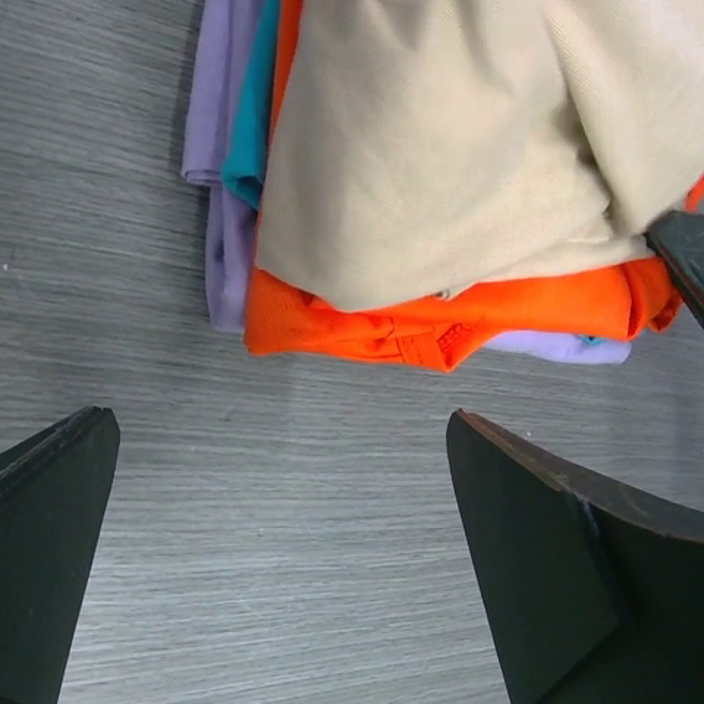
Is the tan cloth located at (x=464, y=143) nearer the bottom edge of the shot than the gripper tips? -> No.
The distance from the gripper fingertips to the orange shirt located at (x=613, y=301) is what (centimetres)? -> Close to 17.6 centimetres.
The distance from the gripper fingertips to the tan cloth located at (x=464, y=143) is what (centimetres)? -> Close to 9.2 centimetres.
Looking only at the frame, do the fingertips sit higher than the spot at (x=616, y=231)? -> No.
